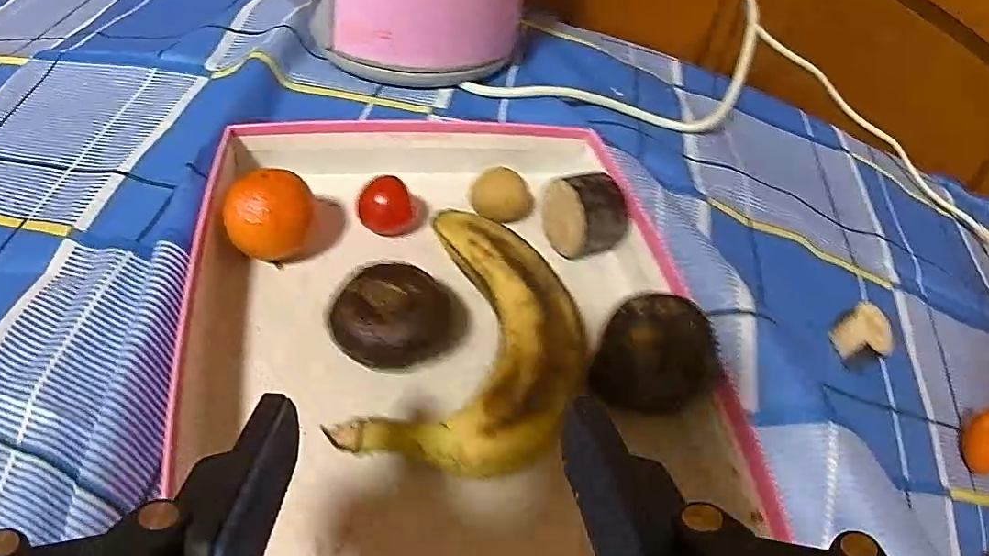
1. Which is longer in reality, the dark brown round fruit at (388,318) or the small red fruit at (383,206)?
(A) the small red fruit
(B) the dark brown round fruit
(B) the dark brown round fruit
2. Does the width of the small orange fruit at (266,206) fall short of 8 centimetres?
(A) Yes
(B) No
(A) Yes
3. Could you check if the small orange fruit at (266,206) is to the left or right of the pale round fruit at (501,194) in this image?
(A) right
(B) left
(B) left
